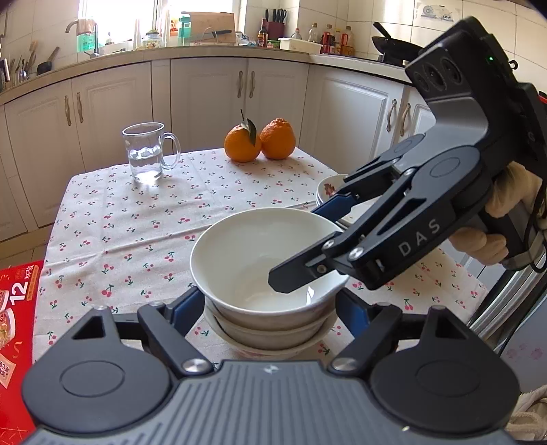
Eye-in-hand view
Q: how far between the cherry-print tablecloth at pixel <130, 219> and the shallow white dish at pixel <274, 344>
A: roughly 29.5 cm
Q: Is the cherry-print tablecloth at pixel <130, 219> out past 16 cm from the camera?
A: yes
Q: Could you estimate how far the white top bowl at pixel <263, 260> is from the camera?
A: roughly 20.7 cm
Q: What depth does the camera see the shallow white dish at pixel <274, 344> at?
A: roughly 14.5 cm
